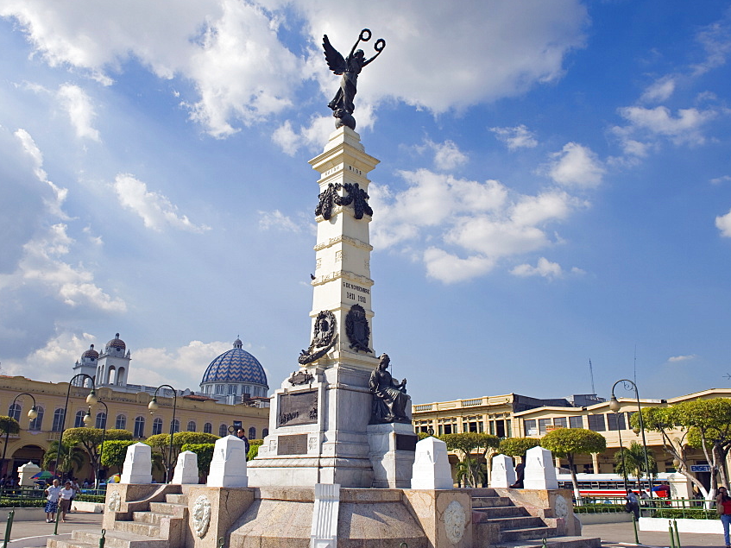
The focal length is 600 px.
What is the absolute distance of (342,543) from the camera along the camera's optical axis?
11312 millimetres

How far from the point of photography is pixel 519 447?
53.1 metres

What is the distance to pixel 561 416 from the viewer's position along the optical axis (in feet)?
224

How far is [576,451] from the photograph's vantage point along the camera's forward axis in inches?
1954

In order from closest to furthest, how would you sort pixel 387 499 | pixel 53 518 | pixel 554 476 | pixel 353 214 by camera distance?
pixel 387 499
pixel 554 476
pixel 353 214
pixel 53 518

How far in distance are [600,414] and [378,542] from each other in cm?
6284

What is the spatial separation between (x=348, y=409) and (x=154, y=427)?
57.6m

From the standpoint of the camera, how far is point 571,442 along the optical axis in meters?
49.0

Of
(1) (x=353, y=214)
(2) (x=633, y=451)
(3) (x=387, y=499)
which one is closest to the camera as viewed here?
(3) (x=387, y=499)

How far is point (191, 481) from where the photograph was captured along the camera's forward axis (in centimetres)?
1652

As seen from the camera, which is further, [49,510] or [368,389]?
[49,510]

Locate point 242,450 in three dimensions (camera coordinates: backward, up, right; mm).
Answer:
(-13474, -3996, -2790)

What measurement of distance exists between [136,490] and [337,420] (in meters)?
5.46

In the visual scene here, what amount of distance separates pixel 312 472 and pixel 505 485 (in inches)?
258

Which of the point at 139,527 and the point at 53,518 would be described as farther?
the point at 53,518

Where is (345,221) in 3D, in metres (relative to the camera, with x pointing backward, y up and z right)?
(-19.92, 1.74, -0.67)

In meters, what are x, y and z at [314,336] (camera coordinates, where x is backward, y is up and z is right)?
(-18.87, -1.96, -1.61)

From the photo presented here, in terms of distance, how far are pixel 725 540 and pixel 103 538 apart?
17759 millimetres

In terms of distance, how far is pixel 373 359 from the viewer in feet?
60.9

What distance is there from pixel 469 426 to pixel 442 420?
353 centimetres

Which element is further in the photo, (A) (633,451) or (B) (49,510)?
(A) (633,451)

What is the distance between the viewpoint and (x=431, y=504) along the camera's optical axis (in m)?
12.2

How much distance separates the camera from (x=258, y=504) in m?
12.9
